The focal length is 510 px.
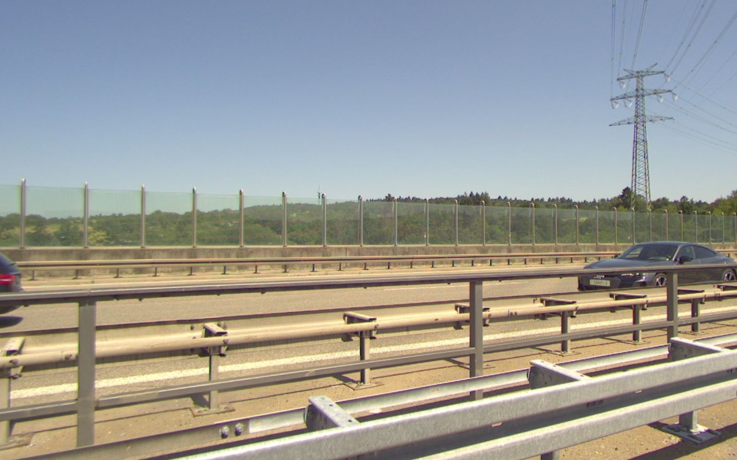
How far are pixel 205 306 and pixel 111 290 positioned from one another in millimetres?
2009

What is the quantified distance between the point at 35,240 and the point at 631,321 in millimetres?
20595

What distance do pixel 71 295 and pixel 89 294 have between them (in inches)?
10.8

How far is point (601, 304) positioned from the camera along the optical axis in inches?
264

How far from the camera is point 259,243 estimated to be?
2388 centimetres

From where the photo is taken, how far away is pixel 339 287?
15.0 m

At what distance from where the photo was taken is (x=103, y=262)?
9765mm

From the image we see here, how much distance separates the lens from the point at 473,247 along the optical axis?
29.5 m

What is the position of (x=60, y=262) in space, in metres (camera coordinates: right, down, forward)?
(-5.24, 0.53, 9.13)

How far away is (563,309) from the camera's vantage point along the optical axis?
6210 millimetres

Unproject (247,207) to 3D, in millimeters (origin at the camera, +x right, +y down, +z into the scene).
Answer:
(-5443, -994, 23691)

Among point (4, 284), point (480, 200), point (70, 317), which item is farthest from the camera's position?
point (480, 200)

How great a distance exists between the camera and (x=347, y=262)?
25.8 metres

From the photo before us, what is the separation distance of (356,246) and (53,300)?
1749cm

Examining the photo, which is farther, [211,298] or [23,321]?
[211,298]

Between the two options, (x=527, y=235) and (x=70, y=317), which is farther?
(x=527, y=235)

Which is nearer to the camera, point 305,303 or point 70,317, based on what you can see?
point 70,317

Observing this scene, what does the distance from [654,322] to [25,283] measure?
10329mm

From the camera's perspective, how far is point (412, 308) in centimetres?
1052

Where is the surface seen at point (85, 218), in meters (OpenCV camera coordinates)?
(-11.01, -0.47, 20.81)

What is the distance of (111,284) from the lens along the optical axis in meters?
9.69

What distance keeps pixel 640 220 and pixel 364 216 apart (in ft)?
75.5

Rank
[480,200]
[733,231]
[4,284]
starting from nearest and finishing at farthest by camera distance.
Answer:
[4,284] < [480,200] < [733,231]
